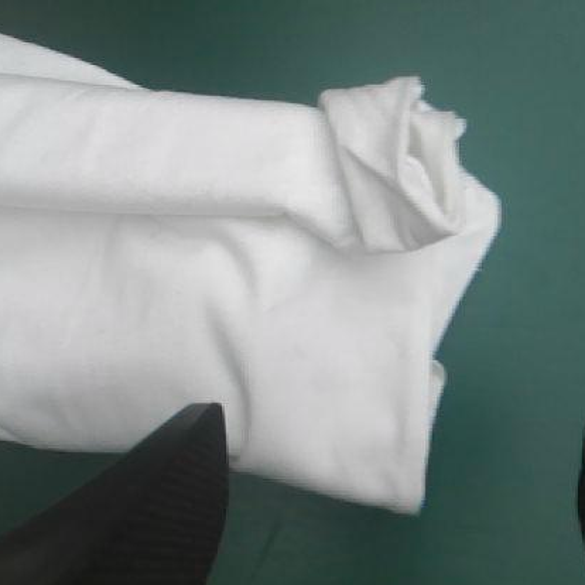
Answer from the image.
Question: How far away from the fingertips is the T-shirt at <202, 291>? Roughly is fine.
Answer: 0.12 m

